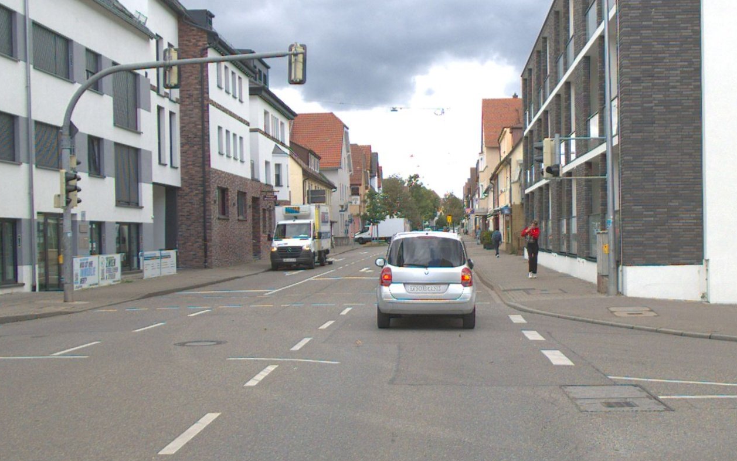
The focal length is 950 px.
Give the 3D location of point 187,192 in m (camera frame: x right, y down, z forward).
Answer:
(-8.13, -1.64, 43.50)

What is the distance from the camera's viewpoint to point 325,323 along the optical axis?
660 inches

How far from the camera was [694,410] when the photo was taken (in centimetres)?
809

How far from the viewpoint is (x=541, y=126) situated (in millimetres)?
41976

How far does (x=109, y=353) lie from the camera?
12907 millimetres

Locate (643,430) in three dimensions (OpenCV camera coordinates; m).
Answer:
(2.13, 1.48, 7.19)

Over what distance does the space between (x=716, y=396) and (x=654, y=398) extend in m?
0.61

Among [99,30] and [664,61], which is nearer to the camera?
[664,61]

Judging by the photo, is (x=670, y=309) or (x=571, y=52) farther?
(x=571, y=52)

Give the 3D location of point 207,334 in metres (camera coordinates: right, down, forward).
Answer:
(-2.53, 1.56, 15.18)

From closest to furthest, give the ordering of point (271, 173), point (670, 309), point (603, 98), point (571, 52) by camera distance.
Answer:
1. point (670, 309)
2. point (603, 98)
3. point (571, 52)
4. point (271, 173)

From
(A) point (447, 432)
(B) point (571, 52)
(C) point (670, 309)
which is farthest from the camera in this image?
(B) point (571, 52)

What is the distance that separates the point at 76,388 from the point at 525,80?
42205 mm

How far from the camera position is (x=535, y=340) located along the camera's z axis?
44.8 feet

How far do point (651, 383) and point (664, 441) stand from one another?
2.75 meters

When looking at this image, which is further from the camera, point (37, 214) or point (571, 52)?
point (571, 52)

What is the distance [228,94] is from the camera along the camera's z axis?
4723 centimetres

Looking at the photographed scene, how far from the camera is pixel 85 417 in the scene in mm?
8218

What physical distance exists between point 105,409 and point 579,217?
22.0 meters

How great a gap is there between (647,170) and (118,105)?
856 inches

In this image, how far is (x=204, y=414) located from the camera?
27.1 ft

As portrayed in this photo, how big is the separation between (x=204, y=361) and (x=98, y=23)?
2439 centimetres

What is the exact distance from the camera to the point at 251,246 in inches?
2057
